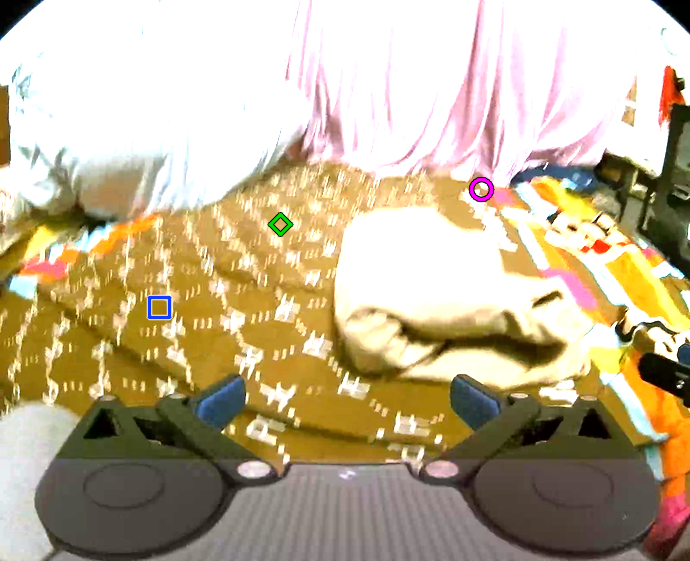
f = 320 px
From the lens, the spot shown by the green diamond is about 63cm away.
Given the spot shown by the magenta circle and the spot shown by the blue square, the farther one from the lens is the spot shown by the magenta circle.
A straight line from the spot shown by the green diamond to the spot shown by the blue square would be 33cm long.
